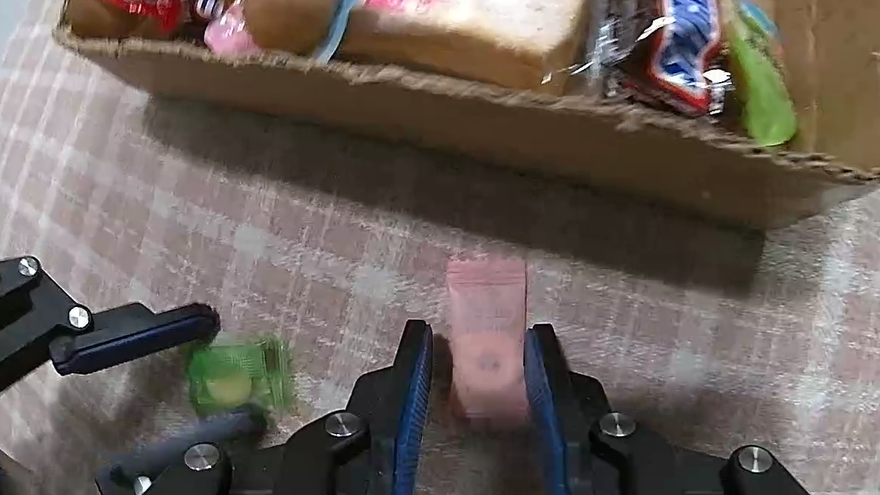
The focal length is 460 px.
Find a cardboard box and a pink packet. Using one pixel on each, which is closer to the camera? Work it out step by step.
Cardboard box: pixel (836, 30), depth ~ 9.4 cm
Pink packet: pixel (485, 288), depth ~ 12.8 cm
Depths: 9.4 < 12.8
Closer to the camera: cardboard box
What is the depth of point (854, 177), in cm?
6.2
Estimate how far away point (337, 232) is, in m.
0.141
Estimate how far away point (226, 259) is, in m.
0.145
